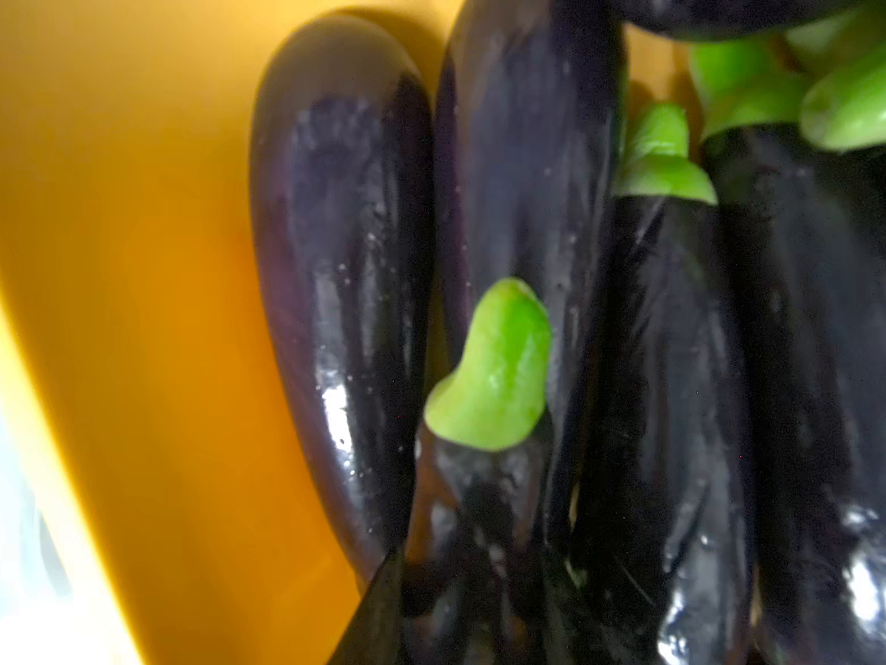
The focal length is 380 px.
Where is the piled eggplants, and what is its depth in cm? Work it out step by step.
Position in the image: (340, 265)
Edges: (263, 302), (429, 302)
Span in the image = 429 − 263 = 166 px
Actual span ≈ 3.6 cm
Depth = focal length × actual span ÷ span in the image = 380 × 3.6 ÷ 166 = 8.2 cm
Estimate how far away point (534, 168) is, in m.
0.069
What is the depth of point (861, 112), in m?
0.062
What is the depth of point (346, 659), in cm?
6.2
